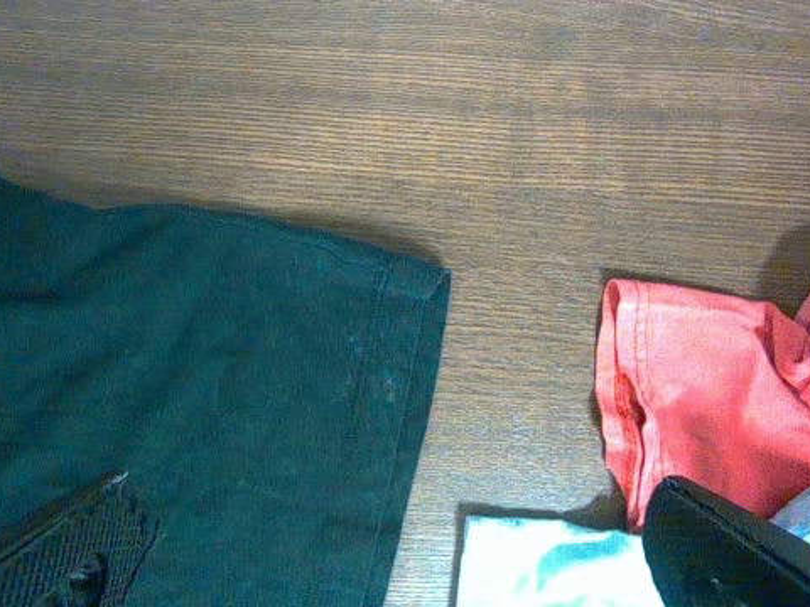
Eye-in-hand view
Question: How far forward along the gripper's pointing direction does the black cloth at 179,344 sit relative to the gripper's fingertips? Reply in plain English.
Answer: 0.145m more.

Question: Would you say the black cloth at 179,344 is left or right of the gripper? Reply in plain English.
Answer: The black cloth at 179,344? left.

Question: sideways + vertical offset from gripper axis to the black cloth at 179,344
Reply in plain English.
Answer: The gripper should go 0.098m to the left and 0.050m down.

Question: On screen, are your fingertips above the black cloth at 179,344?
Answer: No.

